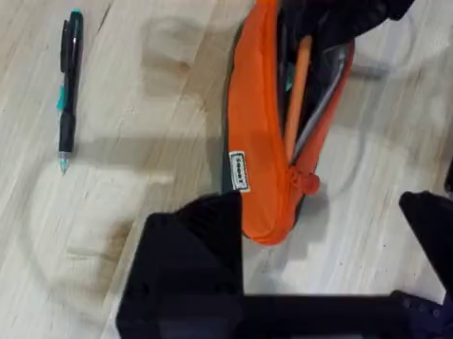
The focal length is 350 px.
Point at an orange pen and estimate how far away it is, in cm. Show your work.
Location: (296, 85)
Opposite edges: (286, 157), (307, 36)
Apparent size = √((307 - 286)² + (157 - 36)²) = 123 px
Real size ≈ 9.9 cm
Distance = focal length × real size / apparent size = 350 × 9.9 / 123 = 28.2 cm
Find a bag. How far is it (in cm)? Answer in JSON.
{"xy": [261, 161], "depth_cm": 28.0}
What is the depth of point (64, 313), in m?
0.31
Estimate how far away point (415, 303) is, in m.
0.38
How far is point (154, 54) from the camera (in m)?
0.34
